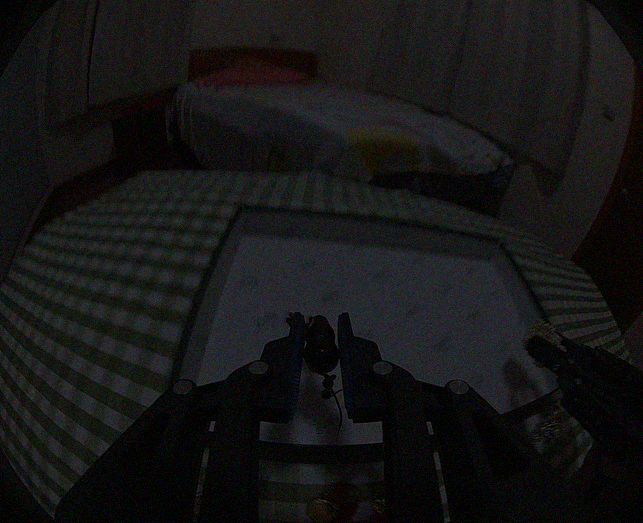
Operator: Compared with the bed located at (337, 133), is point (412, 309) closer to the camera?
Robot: yep
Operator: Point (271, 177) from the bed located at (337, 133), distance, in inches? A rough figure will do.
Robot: 6
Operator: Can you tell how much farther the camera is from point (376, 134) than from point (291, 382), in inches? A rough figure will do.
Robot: 15
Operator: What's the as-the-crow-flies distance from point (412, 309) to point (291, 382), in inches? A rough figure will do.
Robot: 7
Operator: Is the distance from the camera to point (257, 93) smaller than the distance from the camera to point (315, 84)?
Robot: yep
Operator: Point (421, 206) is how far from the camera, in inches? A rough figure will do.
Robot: 16
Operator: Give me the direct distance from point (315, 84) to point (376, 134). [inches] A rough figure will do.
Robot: 76
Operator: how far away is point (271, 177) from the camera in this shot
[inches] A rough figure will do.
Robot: 15
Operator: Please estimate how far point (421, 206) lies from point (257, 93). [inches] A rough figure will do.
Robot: 34
